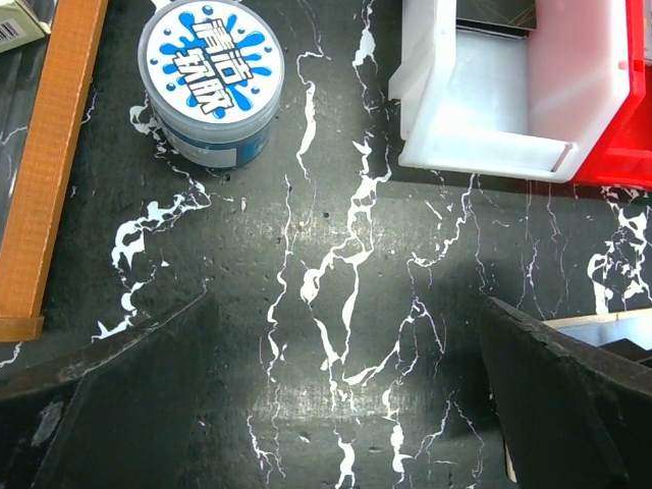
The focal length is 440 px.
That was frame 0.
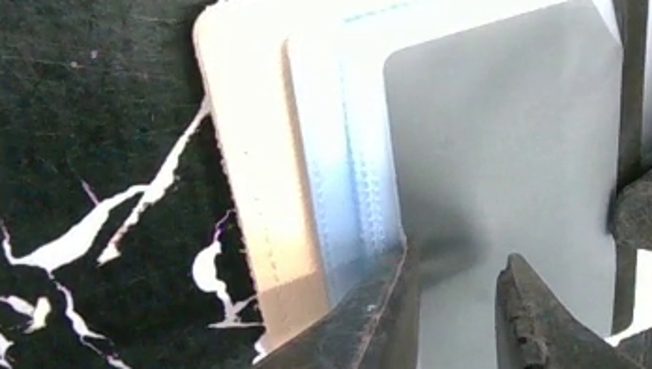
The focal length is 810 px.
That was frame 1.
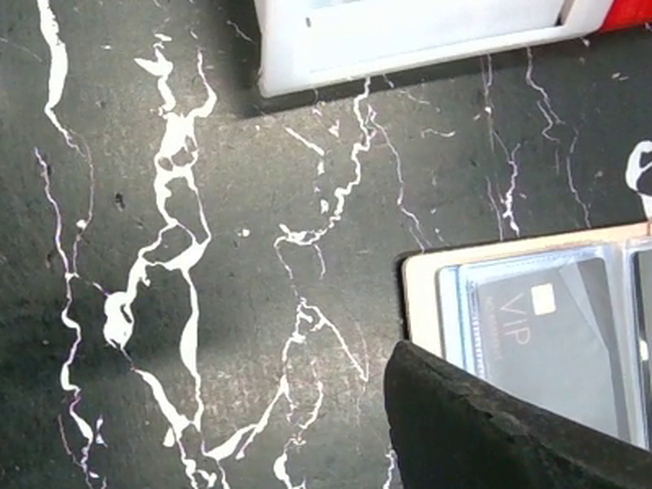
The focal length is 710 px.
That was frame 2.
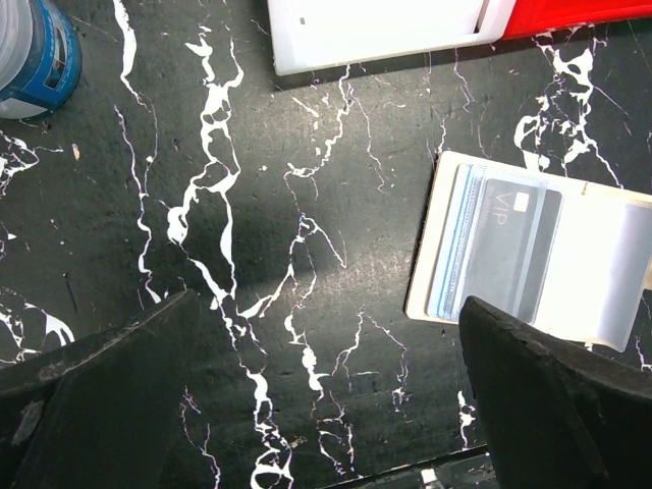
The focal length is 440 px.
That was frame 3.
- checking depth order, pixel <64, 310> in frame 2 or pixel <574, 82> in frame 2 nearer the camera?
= pixel <64, 310> in frame 2
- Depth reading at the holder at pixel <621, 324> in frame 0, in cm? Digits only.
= 31.4
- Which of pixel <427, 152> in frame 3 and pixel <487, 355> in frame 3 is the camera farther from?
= pixel <427, 152> in frame 3
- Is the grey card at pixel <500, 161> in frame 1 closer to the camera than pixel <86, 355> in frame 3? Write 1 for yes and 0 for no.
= 0
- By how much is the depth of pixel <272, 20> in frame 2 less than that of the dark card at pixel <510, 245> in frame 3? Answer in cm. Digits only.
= 5.3
